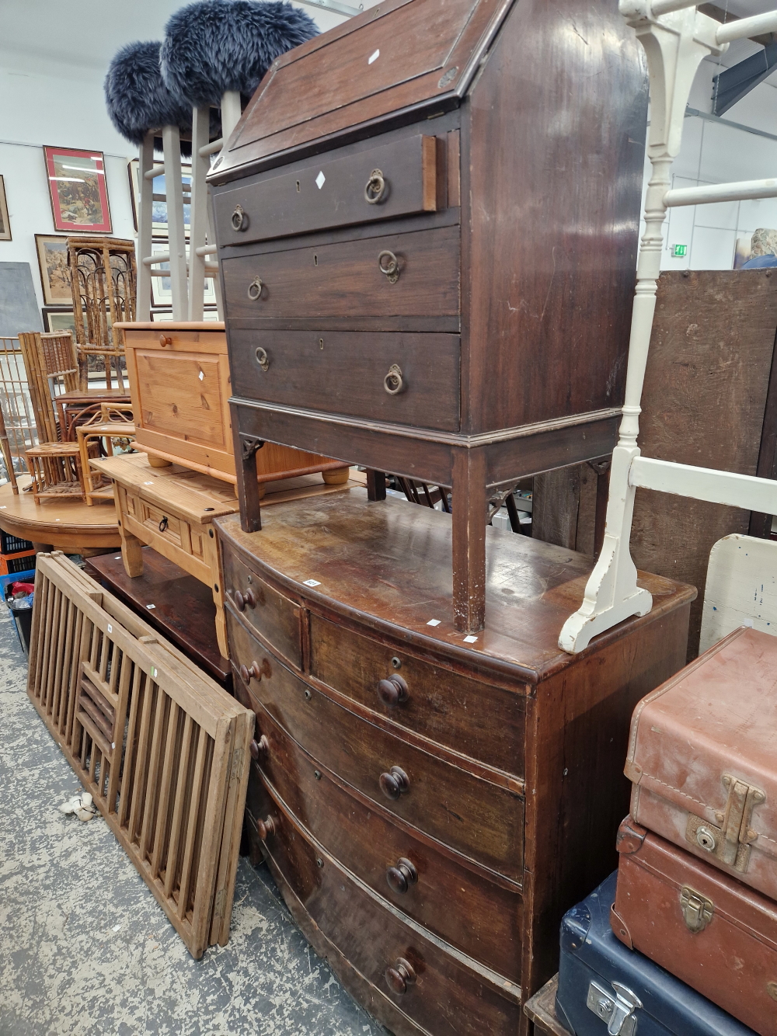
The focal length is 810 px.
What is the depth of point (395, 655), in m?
0.997
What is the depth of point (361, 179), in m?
0.926
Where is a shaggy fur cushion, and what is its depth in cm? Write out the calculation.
Position in the image: (142, 95)
Opposite edges: (121, 48), (158, 127)
Apparent span = sqrt((158 - 121)^2 + (127 - 48)^2) = 87 px
True span: about 19.1 cm
Distance from the camera = focal length * true span / apparent span = 810 * 19.1 / 87 = 177.8 cm
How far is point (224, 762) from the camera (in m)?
1.315
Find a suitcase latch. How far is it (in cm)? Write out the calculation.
Position in the image: (730, 825)
Opposite edges: (716, 858), (746, 783)
Apparent span = sqrt((746 - 716)^2 + (858 - 783)^2) = 81 px
True span: about 7.7 cm
Distance from the camera = focal length * true span / apparent span = 810 * 7.7 / 81 = 77.0 cm
